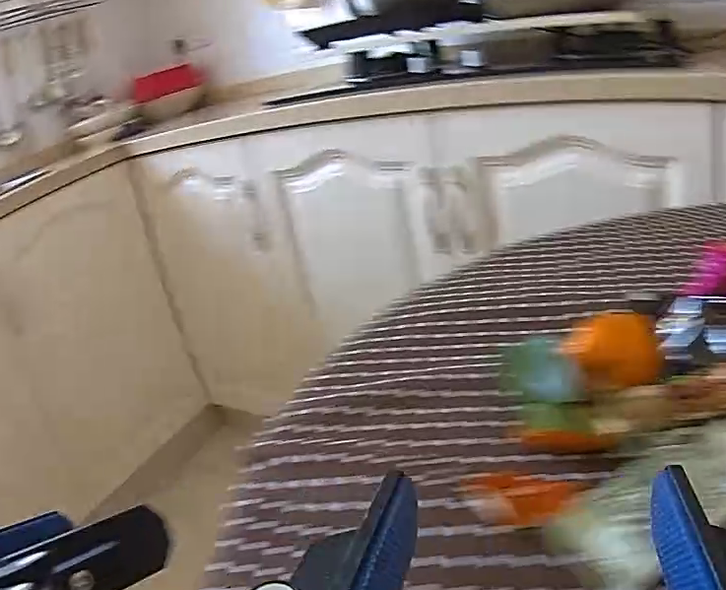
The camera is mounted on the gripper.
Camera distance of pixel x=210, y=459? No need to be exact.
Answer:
1519 millimeters
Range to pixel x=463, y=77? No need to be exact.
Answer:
869 millimeters
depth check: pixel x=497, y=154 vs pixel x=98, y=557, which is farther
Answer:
Pixel x=497, y=154
